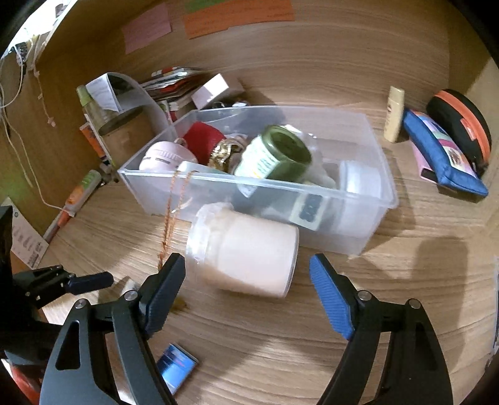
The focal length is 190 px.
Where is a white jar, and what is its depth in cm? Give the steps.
Location: (246, 252)
Edge pixels: (187, 236), (295, 263)
Size in pixels = √((295 − 187)² + (263 − 236)²) = 111 px
Physical size ≈ 7.2 cm
Depth = focal length × physical size / size in pixels = 190 × 7.2 / 111 = 12.3 cm
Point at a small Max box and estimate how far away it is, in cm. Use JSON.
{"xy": [176, 366], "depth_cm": 10.0}
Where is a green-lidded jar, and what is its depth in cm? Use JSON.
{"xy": [277, 156], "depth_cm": 11.6}
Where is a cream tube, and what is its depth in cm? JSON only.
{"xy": [394, 114], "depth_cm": 21.9}
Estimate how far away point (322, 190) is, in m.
0.110
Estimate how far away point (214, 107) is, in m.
0.292
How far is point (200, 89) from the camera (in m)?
0.279
